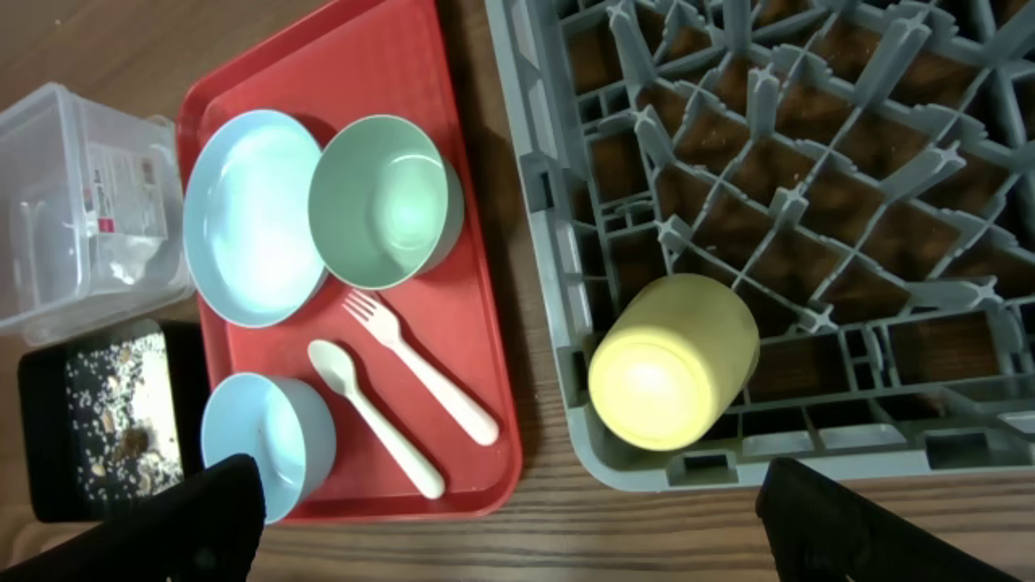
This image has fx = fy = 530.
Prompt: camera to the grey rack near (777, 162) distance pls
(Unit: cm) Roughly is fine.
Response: 29 cm

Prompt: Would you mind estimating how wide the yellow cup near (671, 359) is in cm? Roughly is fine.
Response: 6 cm

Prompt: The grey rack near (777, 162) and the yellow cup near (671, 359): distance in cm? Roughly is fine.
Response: 15 cm

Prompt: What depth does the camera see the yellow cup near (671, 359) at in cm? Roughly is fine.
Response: 22 cm

